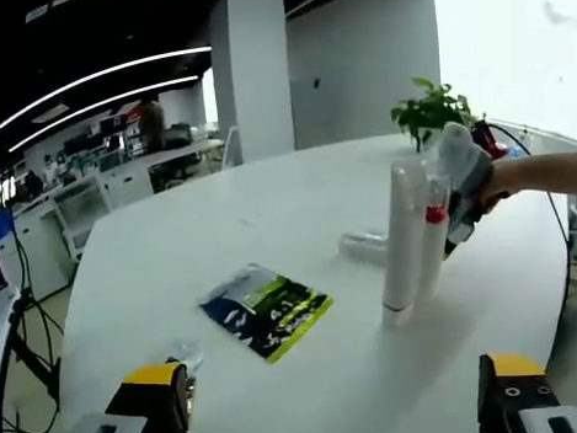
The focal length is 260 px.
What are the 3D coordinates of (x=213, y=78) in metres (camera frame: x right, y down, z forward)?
(-0.987, -1.733, 2.867)

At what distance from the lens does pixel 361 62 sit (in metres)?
2.611

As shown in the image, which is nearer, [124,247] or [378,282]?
[378,282]

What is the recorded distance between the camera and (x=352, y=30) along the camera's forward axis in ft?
8.250

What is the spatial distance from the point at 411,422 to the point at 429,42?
9.474 feet

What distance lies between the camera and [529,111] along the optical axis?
138.2 cm

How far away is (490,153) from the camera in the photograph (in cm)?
84.3

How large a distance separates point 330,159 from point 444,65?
6.492 ft

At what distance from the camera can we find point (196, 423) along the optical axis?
182 millimetres

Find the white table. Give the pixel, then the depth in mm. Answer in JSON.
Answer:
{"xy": [297, 204], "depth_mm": 631}

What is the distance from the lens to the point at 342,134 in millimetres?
3227

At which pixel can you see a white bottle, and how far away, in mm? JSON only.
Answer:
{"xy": [404, 241], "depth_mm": 208}

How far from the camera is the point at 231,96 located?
2.656m

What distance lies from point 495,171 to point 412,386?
27.0cm

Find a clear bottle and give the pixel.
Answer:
(363, 244)

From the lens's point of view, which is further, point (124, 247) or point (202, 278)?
point (124, 247)

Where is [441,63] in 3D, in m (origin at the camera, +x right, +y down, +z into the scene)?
(1.393, -1.553, 1.908)

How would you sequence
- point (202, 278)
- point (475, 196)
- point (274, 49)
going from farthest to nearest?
point (274, 49)
point (202, 278)
point (475, 196)

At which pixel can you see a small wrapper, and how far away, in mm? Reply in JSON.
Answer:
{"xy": [183, 349], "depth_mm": 272}

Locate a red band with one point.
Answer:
[436, 214]

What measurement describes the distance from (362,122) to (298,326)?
3047mm

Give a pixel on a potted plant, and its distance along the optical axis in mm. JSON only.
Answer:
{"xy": [432, 108], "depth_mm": 893}

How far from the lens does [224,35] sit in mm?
2409
